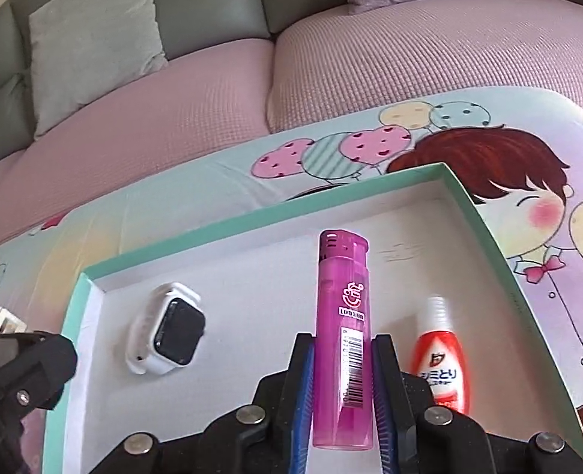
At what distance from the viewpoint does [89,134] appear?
0.597 m

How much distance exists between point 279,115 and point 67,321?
1.174 ft

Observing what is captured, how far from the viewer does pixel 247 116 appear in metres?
0.490

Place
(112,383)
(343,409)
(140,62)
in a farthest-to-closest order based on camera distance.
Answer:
(140,62) → (112,383) → (343,409)

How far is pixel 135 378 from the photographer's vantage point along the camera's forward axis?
221 millimetres

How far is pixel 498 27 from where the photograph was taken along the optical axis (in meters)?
0.443

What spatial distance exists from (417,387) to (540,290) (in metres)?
0.138

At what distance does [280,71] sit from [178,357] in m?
0.504

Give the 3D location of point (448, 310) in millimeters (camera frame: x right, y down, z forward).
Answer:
(79, 38, 173)

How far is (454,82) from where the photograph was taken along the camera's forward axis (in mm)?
386

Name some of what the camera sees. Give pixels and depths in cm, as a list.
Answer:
- white smartwatch (167, 327): 20.4 cm
- teal-edged box (474, 233): 19.9 cm
- pink lighter (343, 341): 11.1 cm
- small red bottle (441, 359): 15.4 cm

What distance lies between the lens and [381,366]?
0.094 metres

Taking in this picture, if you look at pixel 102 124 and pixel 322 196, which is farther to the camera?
pixel 102 124

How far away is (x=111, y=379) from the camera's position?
0.227 m

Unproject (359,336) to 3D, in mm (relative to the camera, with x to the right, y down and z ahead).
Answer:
(21, 32, 113)

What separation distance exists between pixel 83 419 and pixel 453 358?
245 mm

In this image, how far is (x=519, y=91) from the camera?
1.038 ft

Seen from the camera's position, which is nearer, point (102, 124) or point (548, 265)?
point (548, 265)
